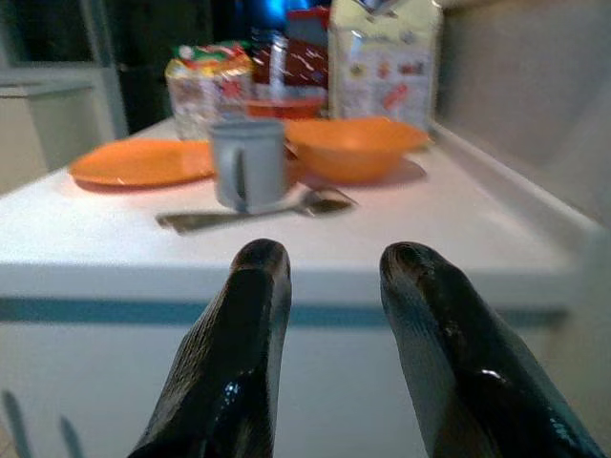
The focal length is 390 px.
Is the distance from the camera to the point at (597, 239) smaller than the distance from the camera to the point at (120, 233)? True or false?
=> True.
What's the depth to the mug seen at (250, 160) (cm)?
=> Around 36.4 cm.
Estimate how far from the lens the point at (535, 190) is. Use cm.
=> Around 34.1 cm.
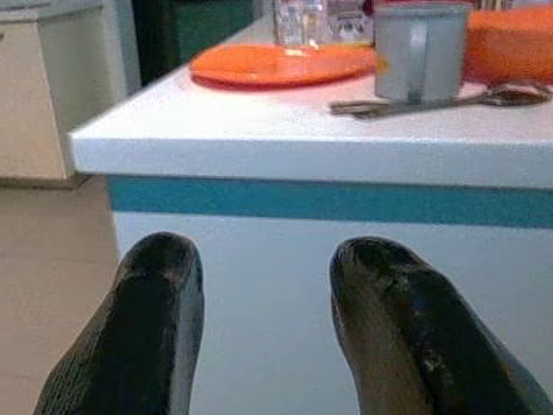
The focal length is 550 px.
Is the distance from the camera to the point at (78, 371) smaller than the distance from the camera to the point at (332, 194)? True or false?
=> True.
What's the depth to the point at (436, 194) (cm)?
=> Around 43.0 cm.
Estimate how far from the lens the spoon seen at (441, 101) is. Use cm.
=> Around 48.2 cm.
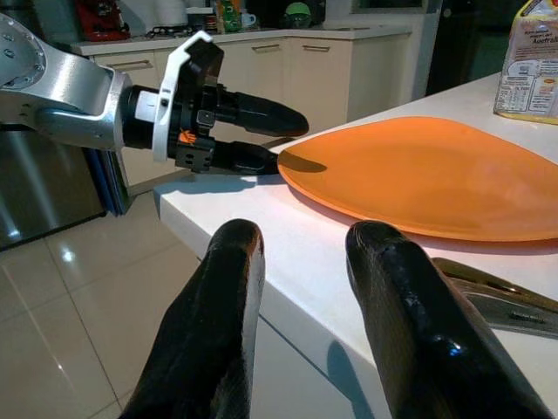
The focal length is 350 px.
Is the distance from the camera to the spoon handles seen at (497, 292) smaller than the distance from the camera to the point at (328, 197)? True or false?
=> True.
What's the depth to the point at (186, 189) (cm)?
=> Around 28.5 cm.
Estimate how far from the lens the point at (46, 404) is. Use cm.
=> Around 87.9 cm.
